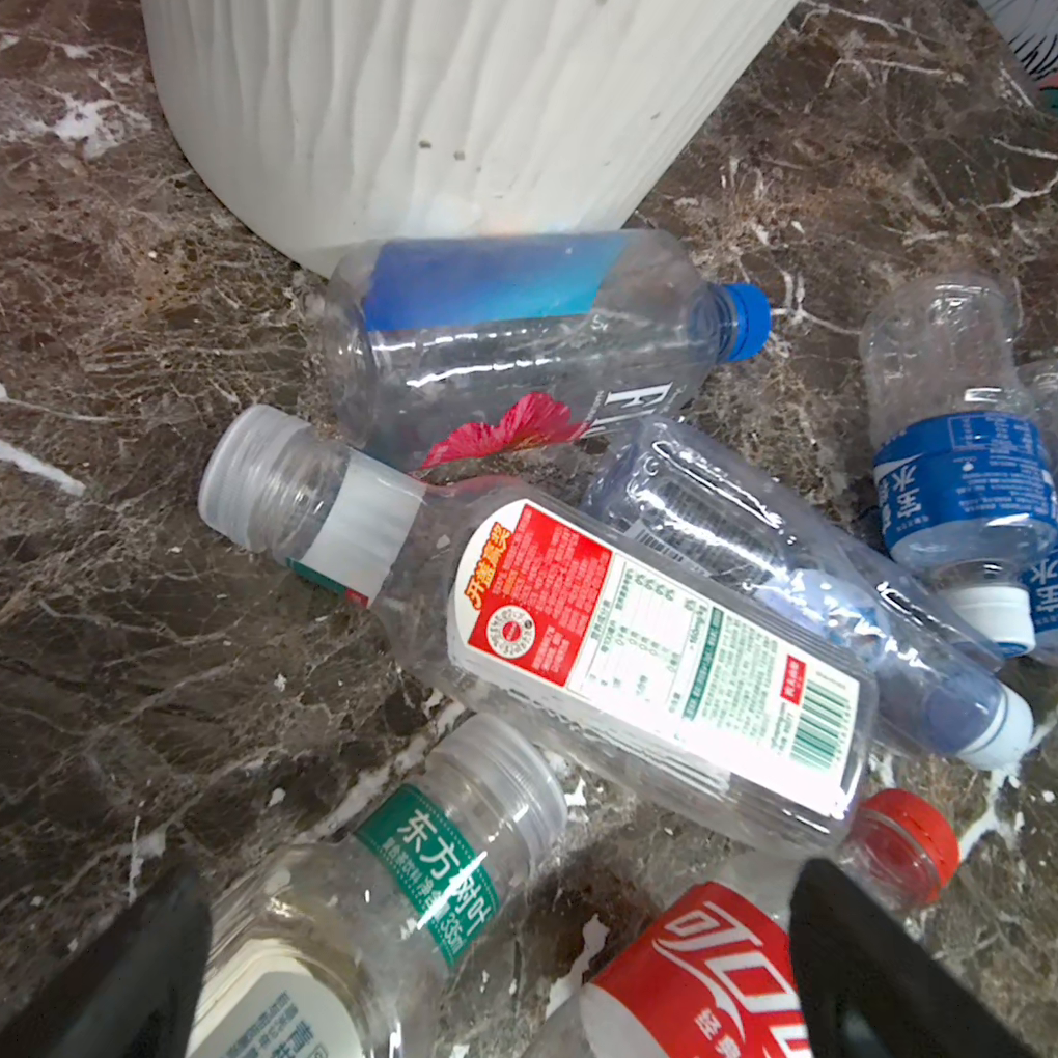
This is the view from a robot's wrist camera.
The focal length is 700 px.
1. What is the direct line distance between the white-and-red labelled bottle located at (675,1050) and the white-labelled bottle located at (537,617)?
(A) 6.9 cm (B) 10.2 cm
B
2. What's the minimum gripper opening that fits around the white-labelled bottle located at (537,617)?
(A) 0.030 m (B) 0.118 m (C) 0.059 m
C
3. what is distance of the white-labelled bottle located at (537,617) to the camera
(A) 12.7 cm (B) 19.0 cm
B
